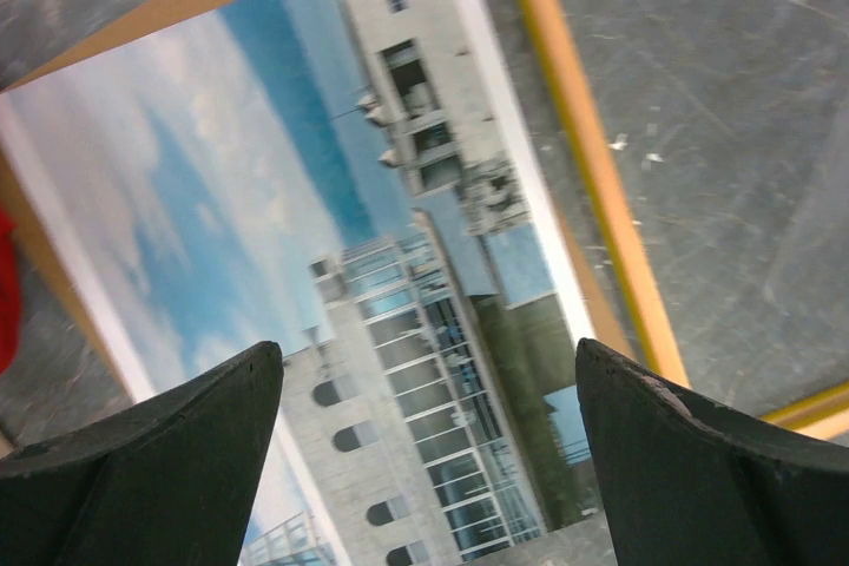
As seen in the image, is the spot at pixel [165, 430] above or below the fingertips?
The spot at pixel [165, 430] appears below the fingertips in the image.
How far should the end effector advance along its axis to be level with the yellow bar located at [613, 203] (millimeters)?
Roughly 164 millimeters ahead of the tips.
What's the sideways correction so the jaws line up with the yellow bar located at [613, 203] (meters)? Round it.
From here, 0.12 meters to the right.
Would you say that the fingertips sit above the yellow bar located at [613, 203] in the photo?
No.
